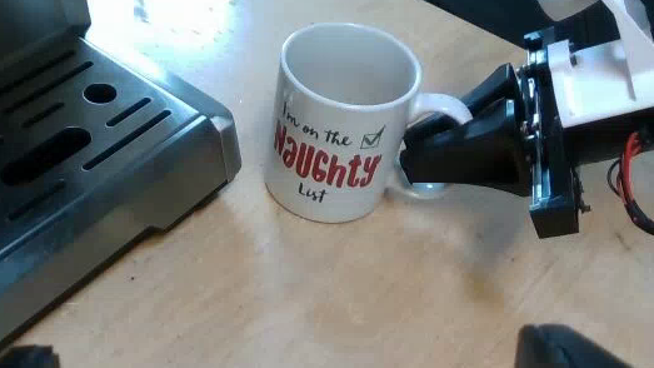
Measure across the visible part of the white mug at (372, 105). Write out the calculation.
Actual size ~ 11.2 cm
Opposite edges: (357, 217), (383, 31)
Size in the image = sqrt((383 - 357)**2 + (217 - 31)**2) = 188 px
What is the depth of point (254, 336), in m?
0.411
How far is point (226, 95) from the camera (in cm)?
54.7
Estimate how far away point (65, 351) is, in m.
0.392
